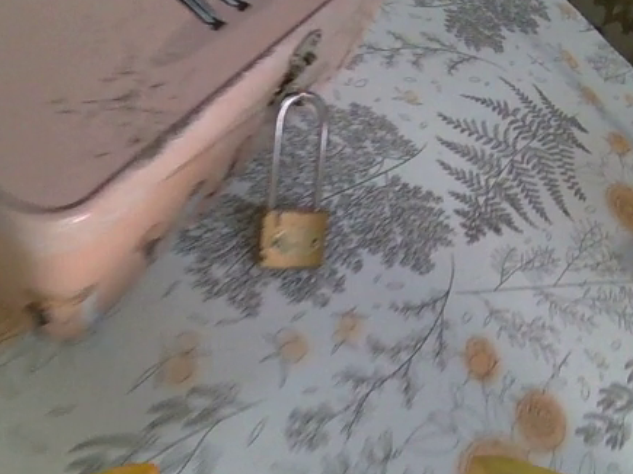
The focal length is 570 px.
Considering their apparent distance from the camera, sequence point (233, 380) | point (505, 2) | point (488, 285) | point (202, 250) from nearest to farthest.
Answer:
1. point (233, 380)
2. point (202, 250)
3. point (488, 285)
4. point (505, 2)

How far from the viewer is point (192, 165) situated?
190 millimetres

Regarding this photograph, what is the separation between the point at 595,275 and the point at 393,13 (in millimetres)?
208

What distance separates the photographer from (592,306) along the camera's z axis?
30.8cm

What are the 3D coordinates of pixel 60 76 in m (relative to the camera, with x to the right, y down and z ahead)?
(-0.070, -0.044, 0.157)

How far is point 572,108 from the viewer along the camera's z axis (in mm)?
400

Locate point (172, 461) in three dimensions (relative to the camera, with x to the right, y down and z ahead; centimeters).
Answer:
(-5.1, 8.0, 19.4)

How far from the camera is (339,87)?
32.7 centimetres

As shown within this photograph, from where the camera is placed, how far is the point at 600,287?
31.8 centimetres

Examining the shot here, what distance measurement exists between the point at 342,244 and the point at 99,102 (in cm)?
14.0

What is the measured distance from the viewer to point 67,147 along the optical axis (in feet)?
0.481

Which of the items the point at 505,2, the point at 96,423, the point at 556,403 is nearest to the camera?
the point at 96,423

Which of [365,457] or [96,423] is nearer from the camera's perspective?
[96,423]

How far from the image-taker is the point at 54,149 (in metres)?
0.145

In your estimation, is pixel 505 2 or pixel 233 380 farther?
pixel 505 2

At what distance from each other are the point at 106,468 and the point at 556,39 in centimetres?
42.4

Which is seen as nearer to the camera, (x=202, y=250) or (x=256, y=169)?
(x=202, y=250)

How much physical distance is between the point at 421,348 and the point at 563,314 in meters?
0.093

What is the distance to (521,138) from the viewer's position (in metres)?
0.362

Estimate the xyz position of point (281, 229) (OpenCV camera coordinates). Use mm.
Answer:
(-15, -3, 237)

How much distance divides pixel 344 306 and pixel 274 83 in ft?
0.328

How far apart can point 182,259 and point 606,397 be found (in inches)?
8.52

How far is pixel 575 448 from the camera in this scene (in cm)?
25.6
